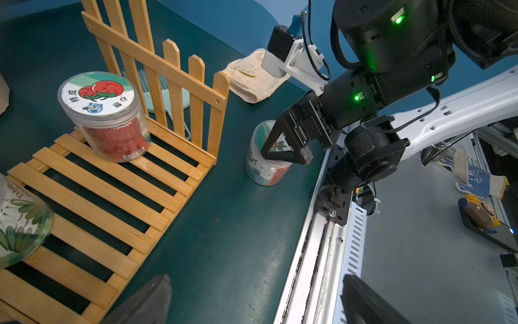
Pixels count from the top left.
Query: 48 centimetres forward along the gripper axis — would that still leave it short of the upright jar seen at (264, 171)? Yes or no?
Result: No.
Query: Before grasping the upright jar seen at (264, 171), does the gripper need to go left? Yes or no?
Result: No.
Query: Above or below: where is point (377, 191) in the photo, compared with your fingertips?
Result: Above.
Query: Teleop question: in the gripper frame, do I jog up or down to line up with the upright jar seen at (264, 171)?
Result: Down.
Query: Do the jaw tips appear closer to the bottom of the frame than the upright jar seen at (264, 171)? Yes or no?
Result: Yes.
